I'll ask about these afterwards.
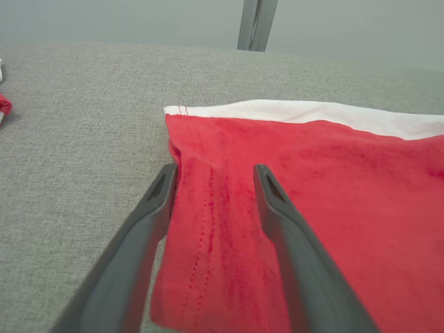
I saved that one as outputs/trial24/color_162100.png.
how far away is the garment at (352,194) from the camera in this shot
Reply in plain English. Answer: The garment at (352,194) has a depth from the camera of 14.9 cm.
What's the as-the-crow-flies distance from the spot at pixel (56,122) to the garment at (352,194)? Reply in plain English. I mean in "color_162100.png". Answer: The actual distance between the spot at pixel (56,122) and the garment at (352,194) is close to 22.6 cm.
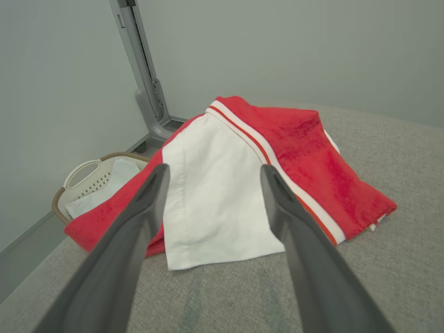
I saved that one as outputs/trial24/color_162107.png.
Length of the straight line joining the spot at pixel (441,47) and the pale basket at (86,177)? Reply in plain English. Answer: Going straight from the spot at pixel (441,47) to the pale basket at (86,177) covers 85.1 cm.
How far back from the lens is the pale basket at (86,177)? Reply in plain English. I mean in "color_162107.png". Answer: Relative to the camera, the pale basket at (86,177) sits at a depth of 59.9 cm.
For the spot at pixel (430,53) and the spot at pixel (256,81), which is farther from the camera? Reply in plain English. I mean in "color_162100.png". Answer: Given the spot at pixel (430,53) and the spot at pixel (256,81), the farther one from the lens is the spot at pixel (430,53).
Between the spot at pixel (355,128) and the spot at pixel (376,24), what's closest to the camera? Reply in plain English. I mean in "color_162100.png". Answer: Of the spot at pixel (355,128) and the spot at pixel (376,24), the lower depth value goes to the spot at pixel (355,128).
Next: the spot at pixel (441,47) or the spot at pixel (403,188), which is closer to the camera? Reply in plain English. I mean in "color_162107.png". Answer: Of the two, the spot at pixel (441,47) and the spot at pixel (403,188), the one nearest the camera is the spot at pixel (403,188).
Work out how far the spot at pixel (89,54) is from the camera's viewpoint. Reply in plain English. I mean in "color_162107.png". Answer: Relative to the camera, the spot at pixel (89,54) sits at a depth of 55.2 cm.
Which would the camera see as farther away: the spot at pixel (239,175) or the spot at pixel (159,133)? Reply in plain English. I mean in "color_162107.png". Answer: Of the spot at pixel (239,175) and the spot at pixel (159,133), the more remote from the camera is the spot at pixel (159,133).
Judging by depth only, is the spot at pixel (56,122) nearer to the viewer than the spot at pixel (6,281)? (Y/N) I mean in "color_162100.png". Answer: N
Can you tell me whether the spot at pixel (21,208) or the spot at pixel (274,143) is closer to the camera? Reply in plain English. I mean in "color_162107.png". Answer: For the spot at pixel (21,208) versus the spot at pixel (274,143), closer to the camera is the spot at pixel (274,143).
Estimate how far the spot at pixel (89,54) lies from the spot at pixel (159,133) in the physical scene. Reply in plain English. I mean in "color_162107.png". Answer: Measured in 3D, the distance from the spot at pixel (159,133) to the spot at pixel (89,54) is 35.4 cm.
